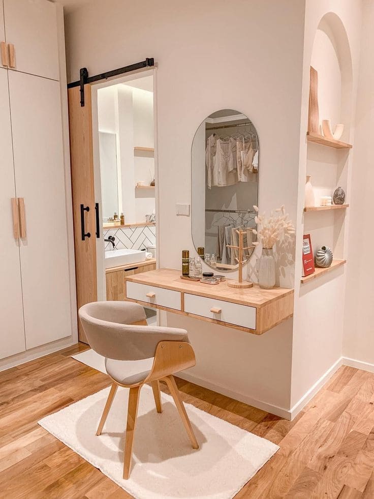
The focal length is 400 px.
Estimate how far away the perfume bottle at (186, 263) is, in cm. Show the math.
Edge pixels: (185, 249), (185, 276)
Physical size ≈ 17.7 cm
Size in the image = 276 - 249 = 27 px
Distance = focal length × physical size / size in the image = 400 × 17.7 / 27 = 262.2 cm
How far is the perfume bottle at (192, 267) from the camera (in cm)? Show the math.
Edge pixels: (192, 257), (192, 277)
Physical size ≈ 13.5 cm
Size in the image = 277 - 257 = 20 px
Distance = focal length × physical size / size in the image = 400 × 13.5 / 20 = 270.0 cm
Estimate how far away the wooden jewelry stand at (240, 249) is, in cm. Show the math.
Edge pixels: (240, 228), (240, 288)
Physical size ≈ 36.4 cm
Size in the image = 288 - 228 = 60 px
Distance = focal length × physical size / size in the image = 400 × 36.4 / 60 = 242.7 cm
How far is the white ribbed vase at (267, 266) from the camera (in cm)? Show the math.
Edge pixels: (266, 248), (266, 289)
Physical size ≈ 23.9 cm
Size in the image = 289 - 248 = 41 px
Distance = focal length × physical size / size in the image = 400 × 23.9 / 41 = 233.2 cm
